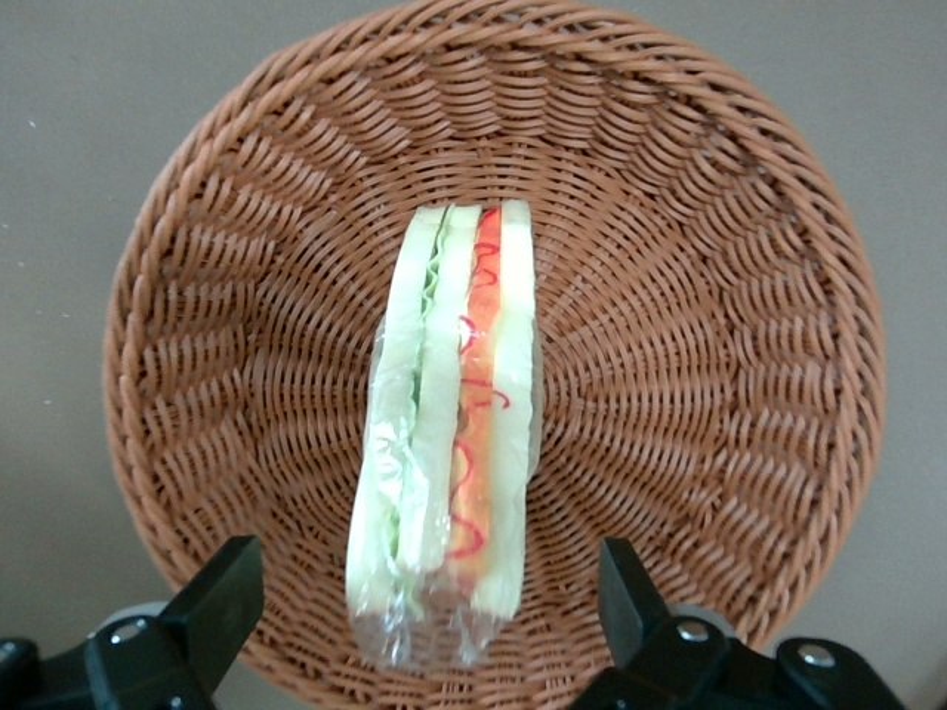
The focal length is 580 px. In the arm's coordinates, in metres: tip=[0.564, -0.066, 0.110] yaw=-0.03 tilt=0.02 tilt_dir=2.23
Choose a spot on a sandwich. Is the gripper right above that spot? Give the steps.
Sandwich: pixel (444, 429)
Where the gripper would land: (435, 546)
Offset right in the image ≈ 0.003 m
Offset up in the image ≈ 0.034 m
Image right, in the arm's axes = (cos(yaw), sin(yaw)) = (cos(-0.03), sin(-0.03)) = (1.000, -0.030)
Image up, in the arm's axes = (-sin(yaw), cos(yaw)) = (0.030, 1.000)
Move = offset right · image right + offset up · image up = 0.003 · (1.000, -0.030) + 0.034 · (0.030, 1.000) = (0.004, 0.034) m
Goal = tip + move = (0.564, -0.066) + (0.004, 0.034) = (0.568, -0.032) m
Distance to move = √(0.004² + 0.034²) = 0.034 m
Lined up (within 0.02 m)? 0.034 ≥ 0.02, so no
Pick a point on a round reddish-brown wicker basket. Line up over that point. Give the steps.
Round reddish-brown wicker basket: pixel (770, 372)
Where the gripper would land: (435, 546)
Offset right in the image ≈ 0.135 m
Offset up in the image ≈ 0.035 m
Image right, in the arm's axes = (cos(yaw), sin(yaw)) = (cos(-0.03), sin(-0.03)) = (1.000, -0.030)
Image up, in the arm's axes = (-sin(yaw), cos(yaw)) = (0.030, 1.000)
Move = offset right · image right + offset up · image up = 0.135 · (1.000, -0.030) + 0.035 · (0.030, 1.000) = (0.136, 0.031) m
Goal = tip + move = (0.564, -0.066) + (0.136, 0.031) = (0.700, -0.035) m
Distance to move = √(0.136² + 0.031²) = 0.139 m
Lined up before moving (within 0.02 m)? 0.139 ≥ 0.02, so no
